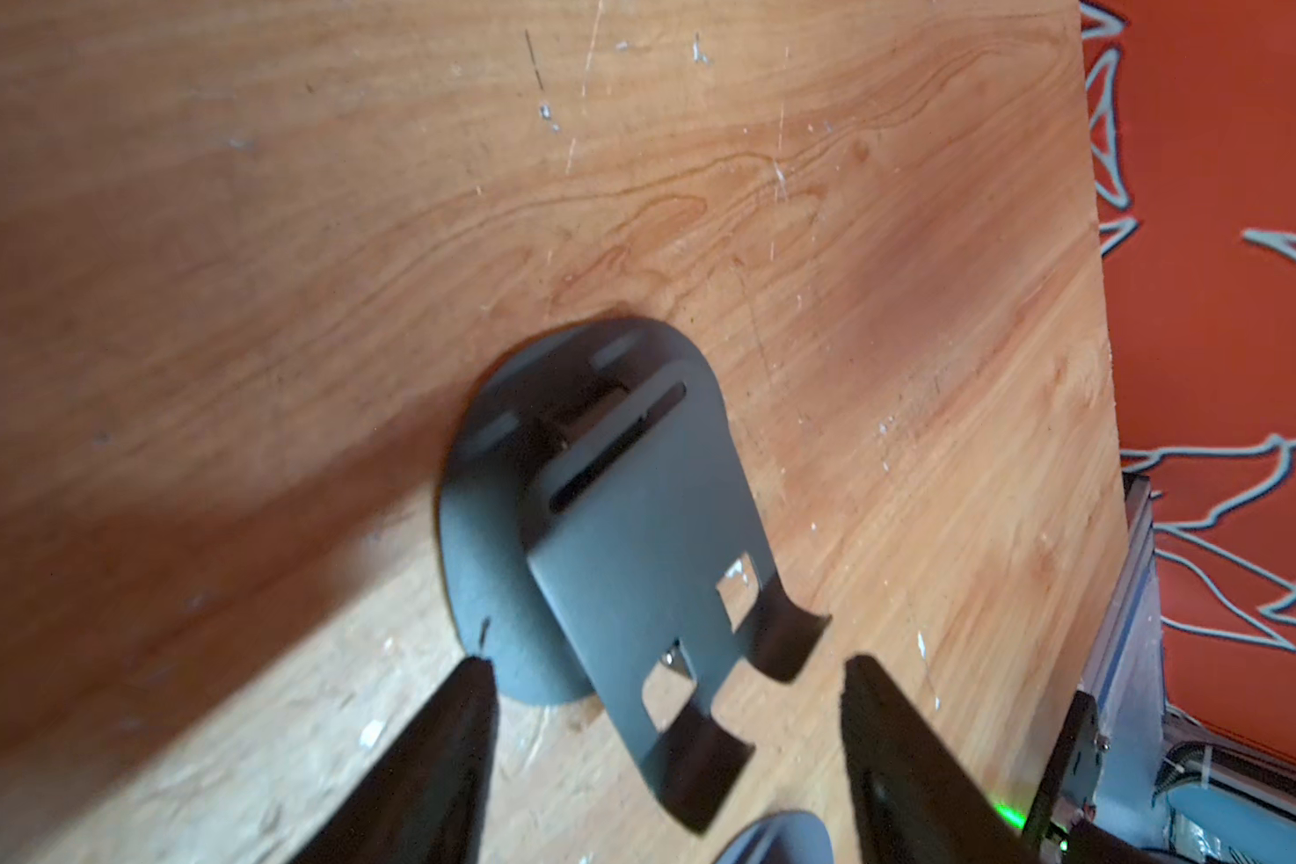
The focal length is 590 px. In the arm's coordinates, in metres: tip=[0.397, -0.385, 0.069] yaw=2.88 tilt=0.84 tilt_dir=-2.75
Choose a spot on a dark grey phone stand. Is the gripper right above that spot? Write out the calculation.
Dark grey phone stand: pixel (599, 515)
Spot straight below the gripper: (571, 625)
Error right in the image ≈ 0.007 m
Error up in the image ≈ 0.020 m
Image right, in the arm's axes = (cos(yaw), sin(yaw)) = (cos(2.88), sin(2.88)) = (-0.966, 0.259)
Image up, in the arm's axes = (-sin(yaw), cos(yaw)) = (-0.259, -0.966)
Move = error right · image right + error up · image up = 0.007 · (-0.966, 0.259) + 0.020 · (-0.259, -0.966) = (-0.012, -0.018) m
Target = tip + move = (0.397, -0.385) + (-0.012, -0.018) = (0.385, -0.403) m
Length of the move = √((-0.012)² + (-0.018)²) = 0.022 m
Lined up (within 0.02 m)? 0.022 ≥ 0.02, so no
